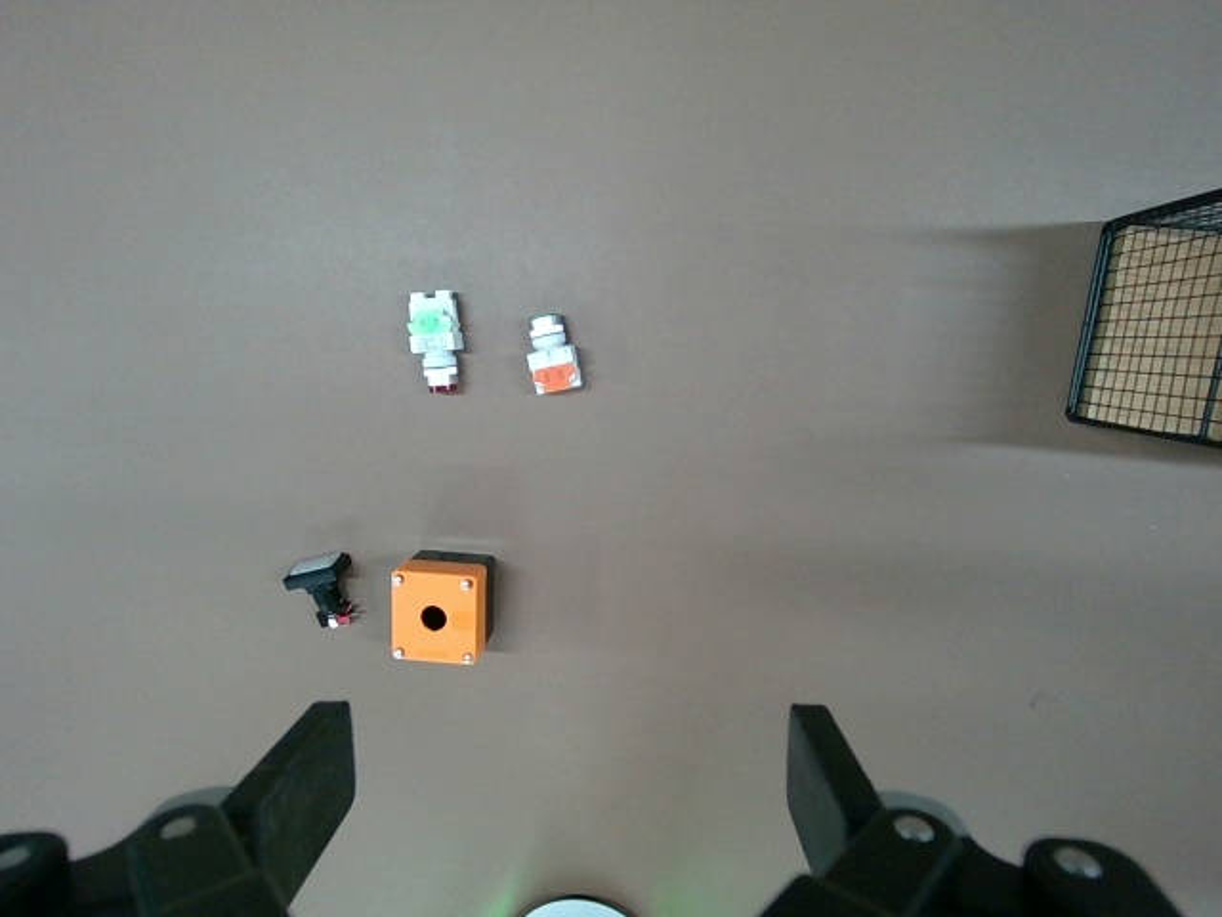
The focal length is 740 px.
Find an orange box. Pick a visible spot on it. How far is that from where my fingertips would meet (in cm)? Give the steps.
Where the fingertips would meet: at (570, 746), depth: about 16.4 cm
Orange box: at (443, 621), depth: about 61.6 cm
Forward = object depth - fingertip depth = 61.6 - 16.4 = 45.2 cm
Right of the fingertips: about -13.4 cm
Down from the fingertips: about 6.7 cm
Distance = sqrt(forward^2 + right^2 + down^2) = sqrt(45.2^2 + (-13.4)^2 + 6.7^2) = 47.6 cm
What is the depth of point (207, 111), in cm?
61.4
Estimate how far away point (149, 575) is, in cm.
68.9
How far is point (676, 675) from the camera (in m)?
0.665
